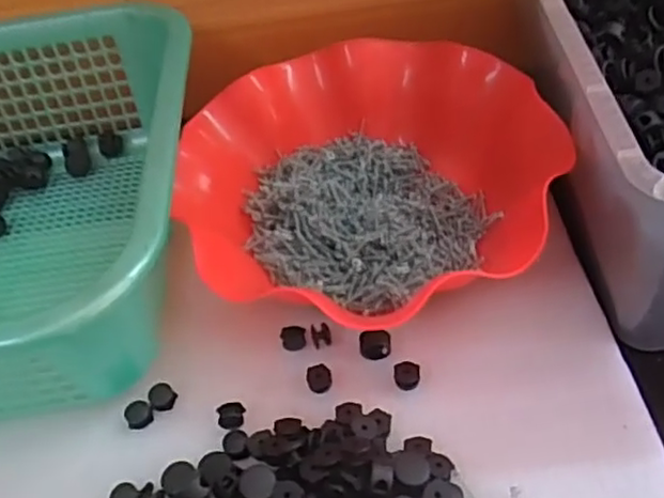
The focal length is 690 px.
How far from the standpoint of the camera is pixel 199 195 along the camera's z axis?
441mm

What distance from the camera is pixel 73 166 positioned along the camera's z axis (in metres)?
0.51

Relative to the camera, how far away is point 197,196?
441mm

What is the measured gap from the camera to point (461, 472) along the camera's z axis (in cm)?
32.3

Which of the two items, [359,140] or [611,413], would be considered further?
[359,140]

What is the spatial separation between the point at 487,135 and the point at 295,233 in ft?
0.44

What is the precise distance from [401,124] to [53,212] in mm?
250

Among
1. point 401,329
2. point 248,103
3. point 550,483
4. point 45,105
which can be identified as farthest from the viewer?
point 45,105

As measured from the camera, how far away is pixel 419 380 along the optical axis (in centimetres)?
36.0

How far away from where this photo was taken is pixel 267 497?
12.11 inches

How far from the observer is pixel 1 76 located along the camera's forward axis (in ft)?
1.67

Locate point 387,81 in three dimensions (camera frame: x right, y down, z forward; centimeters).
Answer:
(3.7, -11.2, 46.3)

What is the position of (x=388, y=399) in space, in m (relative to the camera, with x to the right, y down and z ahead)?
(0.029, 0.078, 0.356)

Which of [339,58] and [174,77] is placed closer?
[174,77]

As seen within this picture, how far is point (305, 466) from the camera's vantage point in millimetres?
316

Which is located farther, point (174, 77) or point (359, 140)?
point (359, 140)

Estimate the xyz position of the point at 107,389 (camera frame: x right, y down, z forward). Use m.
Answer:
(-0.118, 0.074, 0.369)

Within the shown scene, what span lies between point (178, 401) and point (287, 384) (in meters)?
0.06

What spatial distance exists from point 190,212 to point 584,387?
250 mm

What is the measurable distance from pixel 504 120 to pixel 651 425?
7.63 inches

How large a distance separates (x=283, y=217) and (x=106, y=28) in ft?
0.66

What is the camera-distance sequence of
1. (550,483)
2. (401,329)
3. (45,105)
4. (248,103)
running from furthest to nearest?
(45,105)
(248,103)
(401,329)
(550,483)

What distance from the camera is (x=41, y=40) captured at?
49.4cm
